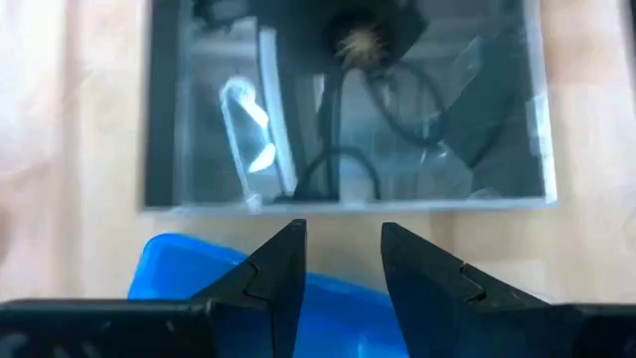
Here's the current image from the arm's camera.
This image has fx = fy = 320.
1. Is it the case that the surface at (424, 310) lies farther from the camera than the translucent blue jewel case located at (170, 273)?
no
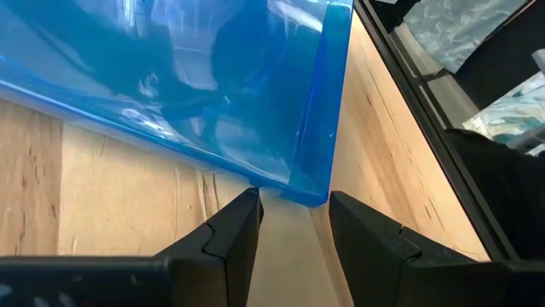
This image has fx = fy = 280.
2. Is it the case that the surface at (121, 285) lies farther from the camera than the surface at (184, 244)?
no
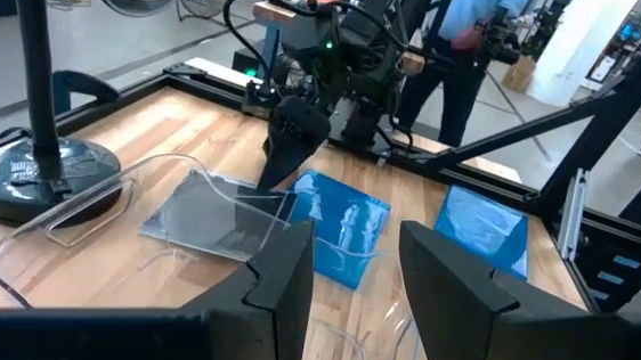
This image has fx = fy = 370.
3. Is it the case that the surface at (251, 225) lies farther from the camera than the surface at (551, 82)?
no
